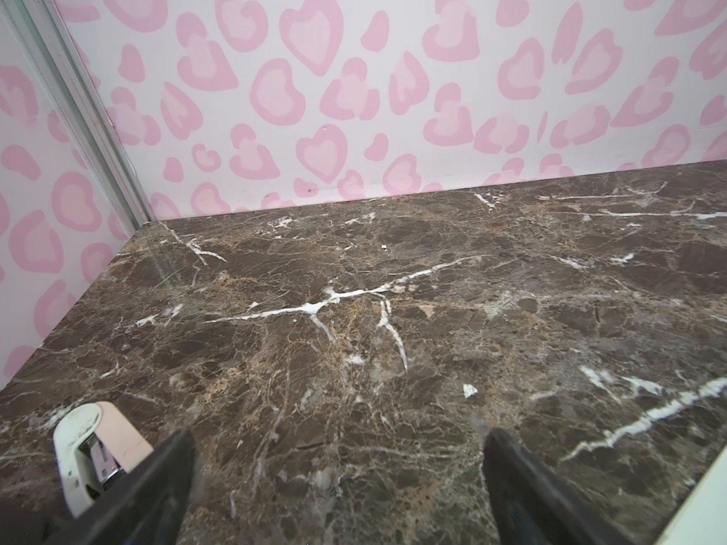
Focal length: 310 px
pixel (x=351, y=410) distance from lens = 0.207 m
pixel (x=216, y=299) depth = 0.289 m
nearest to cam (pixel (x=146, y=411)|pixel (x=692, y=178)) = Pixel (x=146, y=411)
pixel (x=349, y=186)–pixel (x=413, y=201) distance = 0.099 m
